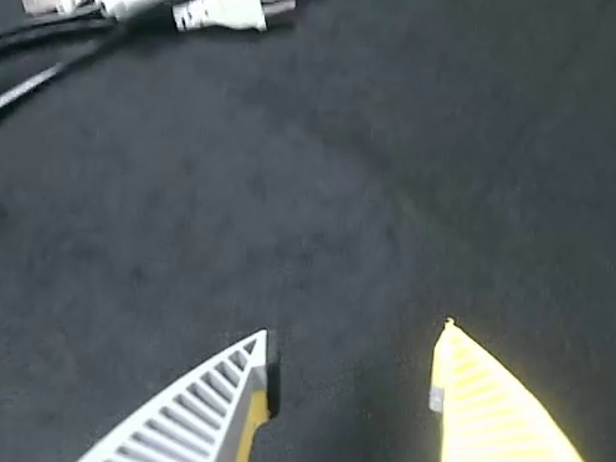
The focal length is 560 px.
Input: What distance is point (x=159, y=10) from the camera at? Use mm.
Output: Roughly 237 millimetres.
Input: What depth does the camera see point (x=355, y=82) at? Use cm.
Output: It's roughly 24.0 centimetres from the lens.
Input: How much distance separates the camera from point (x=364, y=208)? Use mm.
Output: I'd say 208 millimetres.
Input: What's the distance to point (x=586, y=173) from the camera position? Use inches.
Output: Point (x=586, y=173) sits about 8.9 inches away.
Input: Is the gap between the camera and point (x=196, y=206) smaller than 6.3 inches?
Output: No.
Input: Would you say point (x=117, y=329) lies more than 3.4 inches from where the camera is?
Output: Yes.
